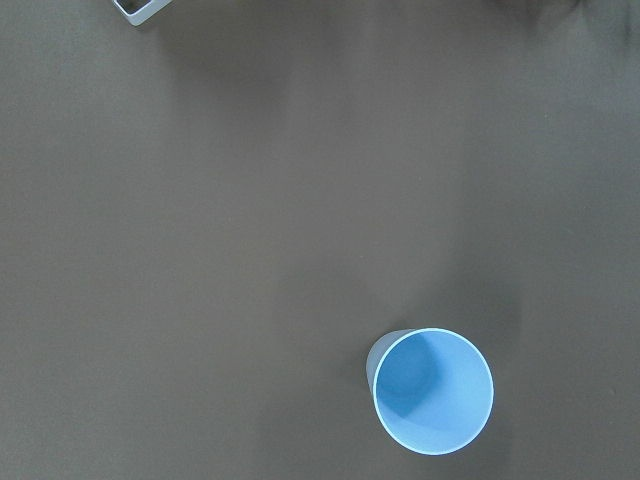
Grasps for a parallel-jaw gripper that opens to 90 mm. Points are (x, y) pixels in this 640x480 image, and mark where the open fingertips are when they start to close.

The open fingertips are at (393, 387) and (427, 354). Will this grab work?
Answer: No

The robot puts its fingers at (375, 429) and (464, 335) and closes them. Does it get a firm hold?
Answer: Yes

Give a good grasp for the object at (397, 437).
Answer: [[384, 437], [457, 329]]

